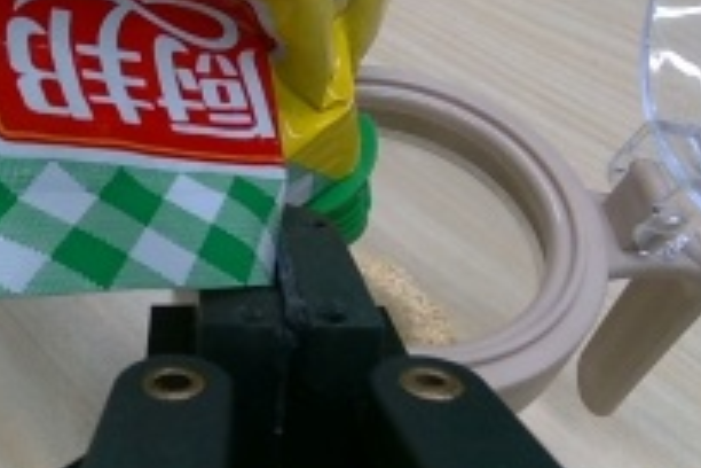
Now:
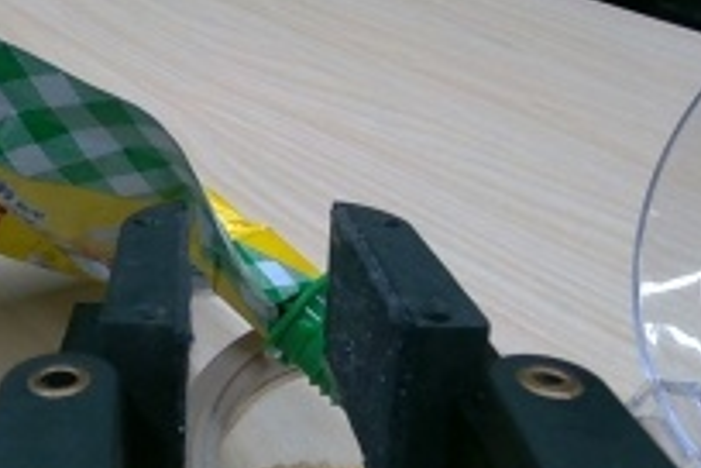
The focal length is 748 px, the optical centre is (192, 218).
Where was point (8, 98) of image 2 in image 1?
moved
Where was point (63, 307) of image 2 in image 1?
hidden
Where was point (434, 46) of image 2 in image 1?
out of view
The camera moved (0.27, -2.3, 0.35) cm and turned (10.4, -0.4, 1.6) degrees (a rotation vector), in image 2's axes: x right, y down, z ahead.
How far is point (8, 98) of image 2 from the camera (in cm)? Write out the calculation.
Same point in image 1: it moved, so can't triangulate
Depth ≈ 15.3 cm
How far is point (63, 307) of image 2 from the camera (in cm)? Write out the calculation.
Same point in image 1: hidden, so can't triangulate
Depth ≈ 28.9 cm
